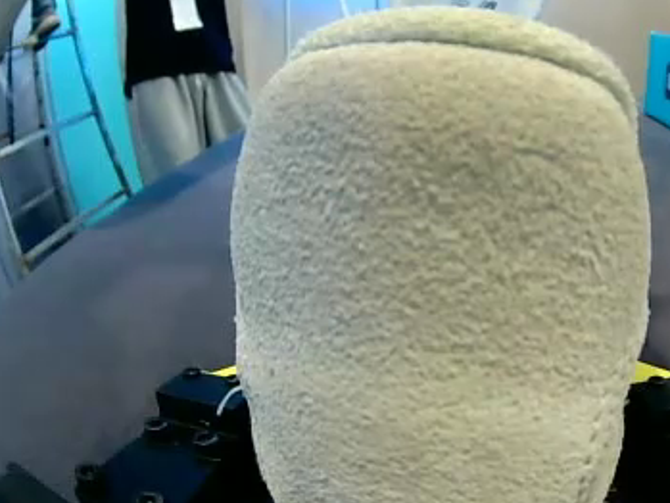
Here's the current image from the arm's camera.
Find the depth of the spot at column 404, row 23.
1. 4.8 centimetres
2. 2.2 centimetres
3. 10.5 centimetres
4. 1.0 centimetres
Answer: 1
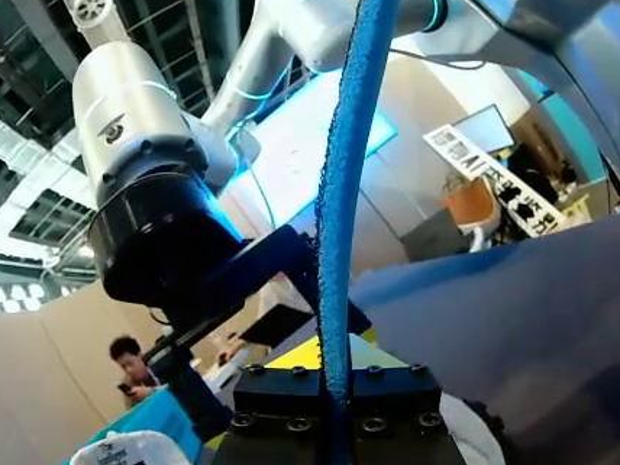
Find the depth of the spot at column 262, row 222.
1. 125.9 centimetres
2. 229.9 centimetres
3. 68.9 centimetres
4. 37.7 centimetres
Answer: 2
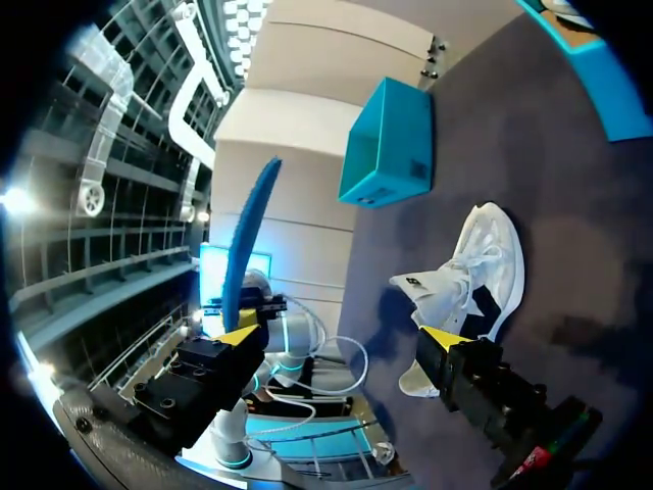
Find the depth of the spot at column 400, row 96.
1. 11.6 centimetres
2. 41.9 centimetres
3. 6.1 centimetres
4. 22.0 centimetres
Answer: 2
